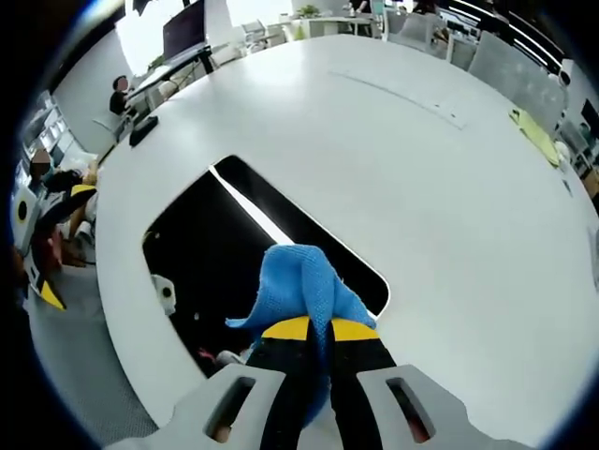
Q1. Checking: how far is the blue cleaning cloth at 301,286 from my camera right now? Measure in inches. Leave out the unit.
A1. 4.7

Q2. Judge whether the point at 342,97 lies more than 20 inches away from the camera. Write 1 for yes and 0 for no.
A2. 0

Q3. Figure out whether the point at 458,232 or the point at 393,72 is nearer the camera.
A3. point at 458,232

Q4. Which has more distance from the camera: the point at 294,311 or the point at 331,109?
A4. point at 331,109

Q5. How far is the point at 331,109 away from the blue cleaning cloth at 301,286? Measure in inches. Leave out the unit.
A5. 9.7

Q6. Distance of the point at 167,294 from the lens? Measure in inches. Leave out the unit.
A6. 5.7

